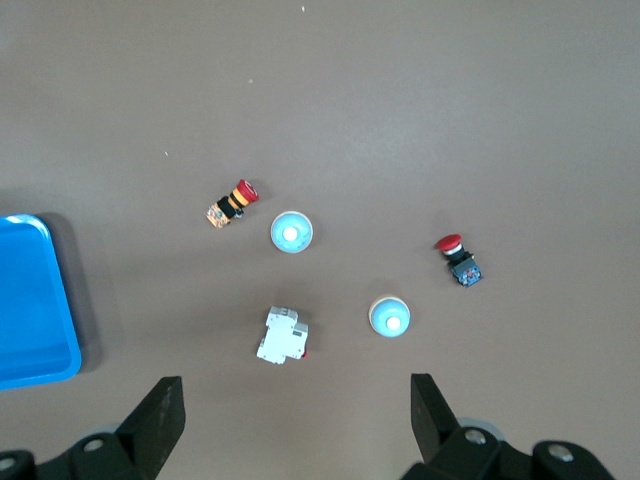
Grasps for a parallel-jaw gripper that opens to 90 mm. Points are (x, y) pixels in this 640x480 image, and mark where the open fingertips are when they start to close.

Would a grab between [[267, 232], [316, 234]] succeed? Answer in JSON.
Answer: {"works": true}

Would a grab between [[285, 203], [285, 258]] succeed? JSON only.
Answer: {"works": true}

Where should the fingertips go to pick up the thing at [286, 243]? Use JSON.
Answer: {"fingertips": [[269, 217], [315, 244]]}

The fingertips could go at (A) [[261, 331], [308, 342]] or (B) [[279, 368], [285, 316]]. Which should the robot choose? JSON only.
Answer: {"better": "A", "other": "finger_hits_object"}

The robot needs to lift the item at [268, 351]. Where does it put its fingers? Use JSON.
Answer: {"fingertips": [[261, 326], [312, 341]]}

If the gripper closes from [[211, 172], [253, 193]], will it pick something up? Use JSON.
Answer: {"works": false, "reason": "finger_hits_object"}

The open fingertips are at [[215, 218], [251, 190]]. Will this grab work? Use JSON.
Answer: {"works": false, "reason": "too_narrow"}

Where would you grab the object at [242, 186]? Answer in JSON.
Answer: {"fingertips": [[221, 191], [247, 220]]}

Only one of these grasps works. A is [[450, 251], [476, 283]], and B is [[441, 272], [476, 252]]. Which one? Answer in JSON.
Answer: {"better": "B", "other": "finger_hits_object"}

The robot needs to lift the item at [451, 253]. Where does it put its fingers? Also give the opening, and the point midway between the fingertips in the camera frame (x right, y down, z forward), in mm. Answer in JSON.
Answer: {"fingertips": [[441, 268], [474, 249]], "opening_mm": 59, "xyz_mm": [211, 28, 604]}

